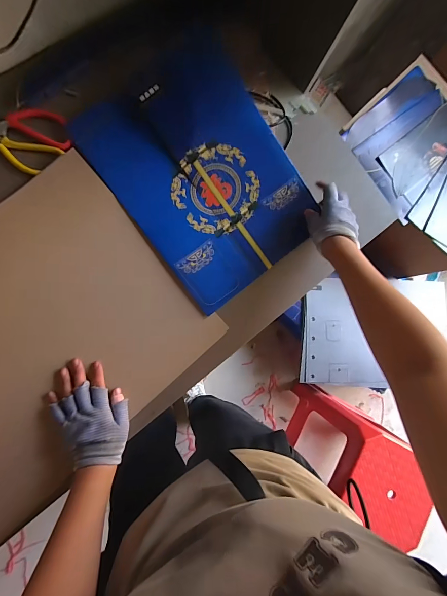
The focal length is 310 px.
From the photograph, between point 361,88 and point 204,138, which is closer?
point 204,138

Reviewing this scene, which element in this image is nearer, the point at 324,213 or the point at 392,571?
the point at 392,571

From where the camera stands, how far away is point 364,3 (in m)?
1.187

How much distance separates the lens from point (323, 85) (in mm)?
1387

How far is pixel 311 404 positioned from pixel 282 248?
2.464 feet

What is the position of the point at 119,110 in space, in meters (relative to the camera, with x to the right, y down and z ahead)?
(-0.170, -0.307, 0.501)

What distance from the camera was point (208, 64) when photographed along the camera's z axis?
19.62 inches

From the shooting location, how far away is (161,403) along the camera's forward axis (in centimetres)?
50.5

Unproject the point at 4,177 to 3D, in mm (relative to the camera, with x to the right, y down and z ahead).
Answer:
(-371, -205, 519)

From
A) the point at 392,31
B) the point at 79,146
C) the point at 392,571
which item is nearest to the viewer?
the point at 392,571

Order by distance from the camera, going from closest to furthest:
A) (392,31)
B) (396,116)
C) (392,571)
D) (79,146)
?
(392,571) → (79,146) → (396,116) → (392,31)

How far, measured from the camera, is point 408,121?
960 millimetres

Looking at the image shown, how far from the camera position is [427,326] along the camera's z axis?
354 millimetres

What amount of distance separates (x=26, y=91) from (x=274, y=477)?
2.265ft

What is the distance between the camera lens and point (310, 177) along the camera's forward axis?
0.616 m

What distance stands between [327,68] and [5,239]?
5.045ft

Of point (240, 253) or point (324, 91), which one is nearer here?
point (240, 253)

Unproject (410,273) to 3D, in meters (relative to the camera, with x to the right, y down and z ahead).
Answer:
(0.676, -0.089, 1.105)

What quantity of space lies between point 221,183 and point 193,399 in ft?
2.686

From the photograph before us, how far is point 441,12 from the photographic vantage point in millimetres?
1012

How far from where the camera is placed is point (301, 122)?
593 millimetres

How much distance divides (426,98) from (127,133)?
0.997m

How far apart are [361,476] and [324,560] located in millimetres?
809
